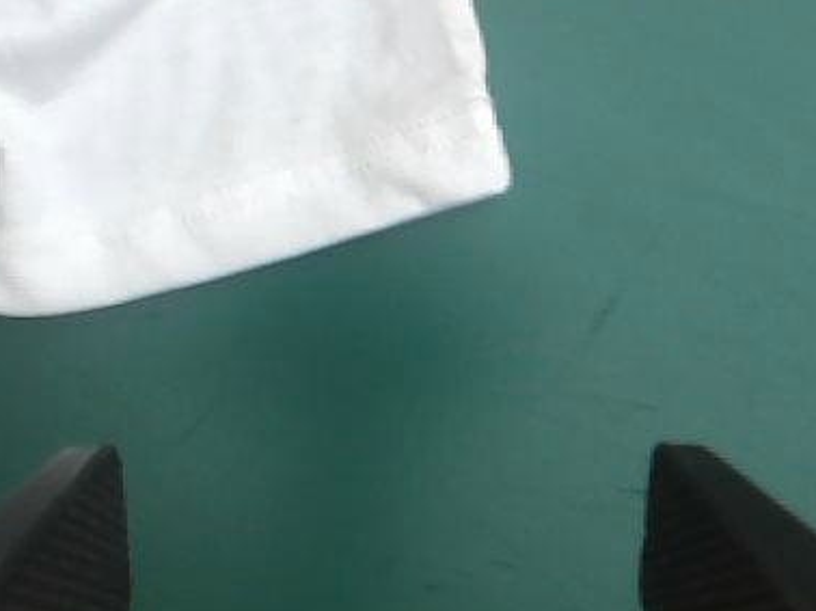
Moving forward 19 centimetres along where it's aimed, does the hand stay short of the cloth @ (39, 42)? No.
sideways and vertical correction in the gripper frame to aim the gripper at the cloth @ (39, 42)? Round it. In gripper coordinates, pointing the fingers straight at the cloth @ (39, 42) calls for a shift of 8 centimetres to the left and 3 centimetres up.
